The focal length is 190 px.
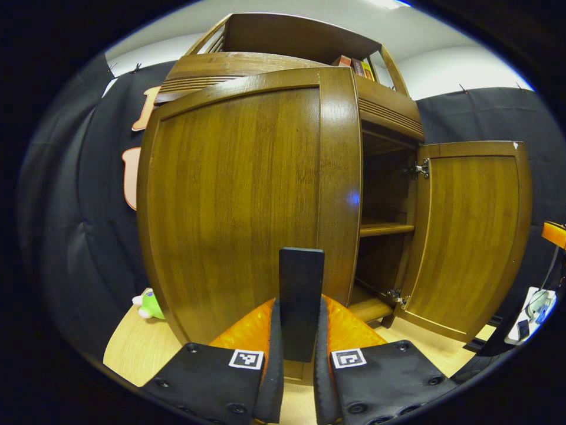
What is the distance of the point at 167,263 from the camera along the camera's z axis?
0.674 feet

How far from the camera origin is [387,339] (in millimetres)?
351

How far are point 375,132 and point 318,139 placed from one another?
246 mm

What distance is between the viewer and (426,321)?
11.37 inches

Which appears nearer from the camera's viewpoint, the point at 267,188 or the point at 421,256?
the point at 267,188

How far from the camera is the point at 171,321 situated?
222 millimetres

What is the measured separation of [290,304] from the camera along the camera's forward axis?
10.7 centimetres

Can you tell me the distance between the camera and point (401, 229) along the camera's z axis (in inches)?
13.41

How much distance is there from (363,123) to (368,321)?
53.2 centimetres

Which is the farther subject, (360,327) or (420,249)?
(420,249)

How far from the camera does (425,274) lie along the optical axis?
32.3 centimetres

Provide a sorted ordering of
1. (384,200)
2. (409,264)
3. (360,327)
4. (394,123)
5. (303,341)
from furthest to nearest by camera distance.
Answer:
1. (384,200)
2. (409,264)
3. (394,123)
4. (303,341)
5. (360,327)

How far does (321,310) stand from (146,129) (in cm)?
31.3

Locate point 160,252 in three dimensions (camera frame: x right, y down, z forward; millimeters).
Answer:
(-162, 59, 205)

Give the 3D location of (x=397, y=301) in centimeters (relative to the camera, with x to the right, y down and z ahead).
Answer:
(30.7, 27.6, 39.1)

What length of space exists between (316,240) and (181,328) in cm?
28.2

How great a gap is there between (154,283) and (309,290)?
24.3cm

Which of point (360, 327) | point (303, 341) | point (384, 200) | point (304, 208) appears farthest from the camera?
point (384, 200)

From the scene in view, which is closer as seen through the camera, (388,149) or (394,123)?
(394,123)

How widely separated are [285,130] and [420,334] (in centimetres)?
64.3

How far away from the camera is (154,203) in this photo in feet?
0.649

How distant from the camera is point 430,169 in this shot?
313 millimetres

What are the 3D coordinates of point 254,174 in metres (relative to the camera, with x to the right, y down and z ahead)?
(-0.026, -0.039, 0.164)
